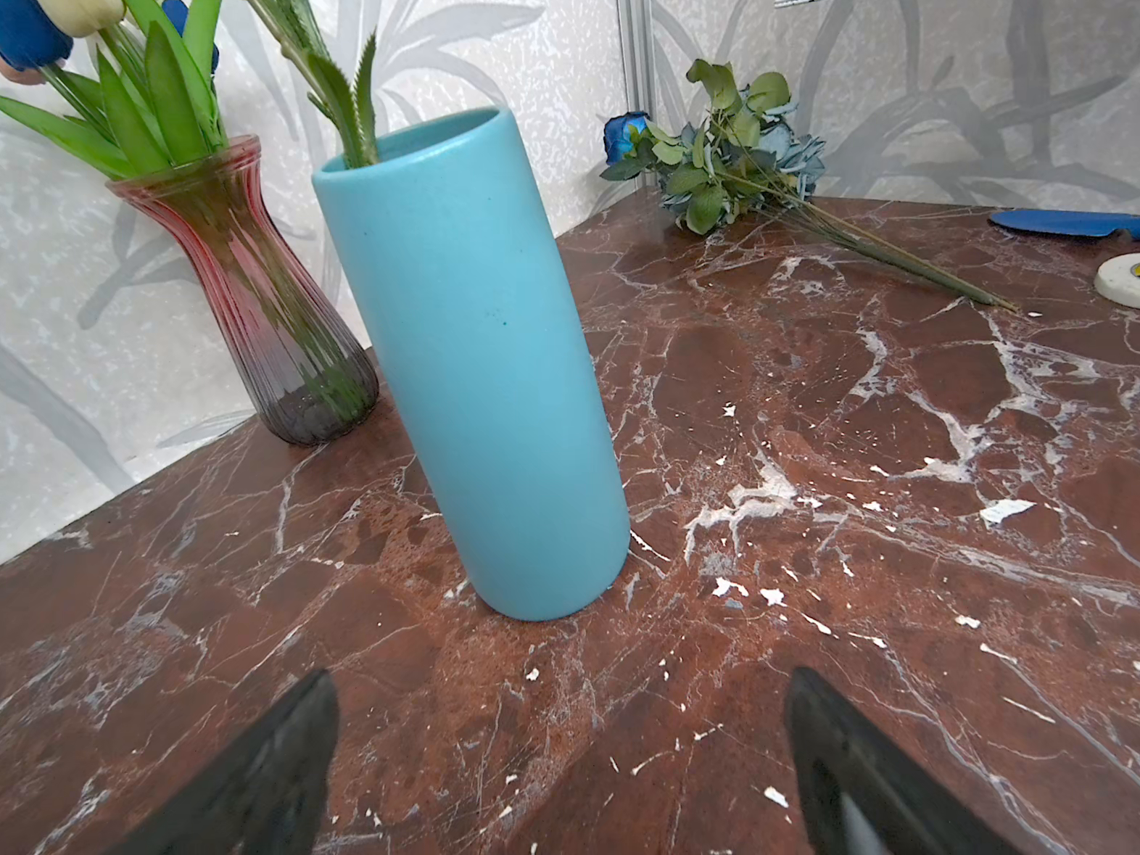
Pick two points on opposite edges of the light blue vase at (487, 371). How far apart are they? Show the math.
Actual size ≈ 8.1 cm
Edges: (395, 403), (583, 338)
Size in pixels = √((583 - 395)² + (403 - 338)²) = 199 px
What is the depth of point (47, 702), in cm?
29.5
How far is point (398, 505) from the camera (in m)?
0.36
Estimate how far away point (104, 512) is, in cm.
43.1
